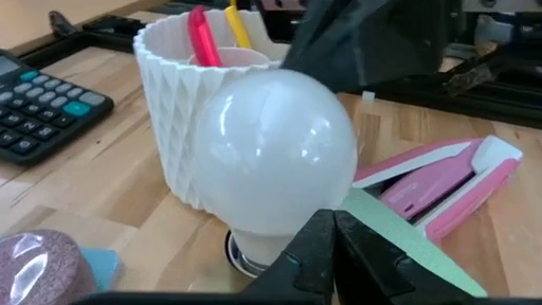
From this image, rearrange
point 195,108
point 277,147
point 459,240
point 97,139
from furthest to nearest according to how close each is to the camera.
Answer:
point 97,139 > point 459,240 > point 195,108 > point 277,147

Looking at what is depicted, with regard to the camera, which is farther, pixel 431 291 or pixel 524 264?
pixel 524 264

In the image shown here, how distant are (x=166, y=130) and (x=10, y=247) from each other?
0.104m

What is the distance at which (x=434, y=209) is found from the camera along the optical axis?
0.234m

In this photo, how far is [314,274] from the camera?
6.3 centimetres

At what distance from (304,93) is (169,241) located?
0.567 ft

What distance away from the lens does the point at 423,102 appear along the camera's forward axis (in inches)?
15.99

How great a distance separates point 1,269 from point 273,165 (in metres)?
0.156

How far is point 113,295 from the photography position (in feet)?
0.117

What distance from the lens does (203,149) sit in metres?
0.119

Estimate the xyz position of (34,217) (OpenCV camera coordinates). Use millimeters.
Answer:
(-176, 49, 260)

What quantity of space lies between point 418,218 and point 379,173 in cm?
4.8

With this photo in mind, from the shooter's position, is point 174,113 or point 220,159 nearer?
point 220,159

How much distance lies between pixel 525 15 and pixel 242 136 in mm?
137

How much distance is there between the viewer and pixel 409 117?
1.284 feet

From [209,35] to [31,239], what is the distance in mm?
168

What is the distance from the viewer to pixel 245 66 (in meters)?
0.269

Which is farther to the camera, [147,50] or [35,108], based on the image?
[35,108]

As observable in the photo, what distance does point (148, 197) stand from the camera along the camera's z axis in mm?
280

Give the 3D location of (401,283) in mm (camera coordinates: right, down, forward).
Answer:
(23, 23, 59)

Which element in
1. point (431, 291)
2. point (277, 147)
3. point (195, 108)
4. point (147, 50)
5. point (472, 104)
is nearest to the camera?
point (431, 291)

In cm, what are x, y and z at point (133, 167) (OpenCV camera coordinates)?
(-12.1, 1.4, 30.9)

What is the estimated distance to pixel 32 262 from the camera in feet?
0.577
